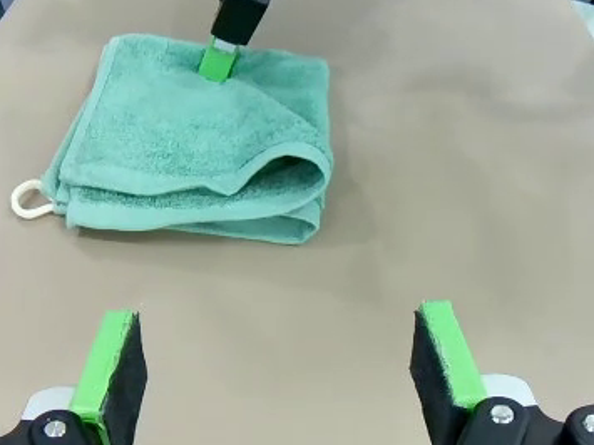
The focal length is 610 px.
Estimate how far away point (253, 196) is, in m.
0.37
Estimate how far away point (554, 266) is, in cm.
37.9
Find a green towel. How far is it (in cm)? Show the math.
Position in the image: (169, 148)
Opposite edges: (73, 128), (330, 148)
Size in the image = √((330 − 73)² + (148 − 128)²) = 258 px
Physical size ≈ 17.1 cm
Distance from the camera = focal length × physical size / size in the image = 610 × 17.1 / 258 = 40.4 cm
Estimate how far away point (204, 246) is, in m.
0.36
